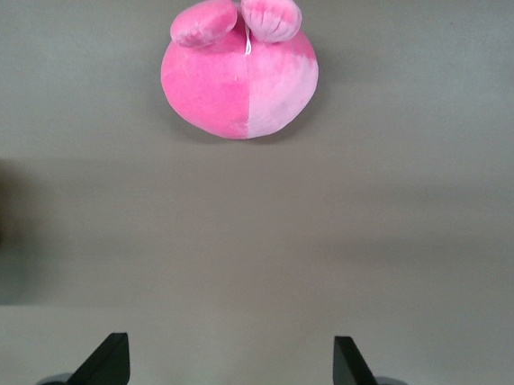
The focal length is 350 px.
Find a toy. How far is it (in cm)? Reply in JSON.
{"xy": [238, 77], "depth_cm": 37.6}
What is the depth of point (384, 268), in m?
0.577
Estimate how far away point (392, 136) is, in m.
0.510
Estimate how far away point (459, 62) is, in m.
0.478
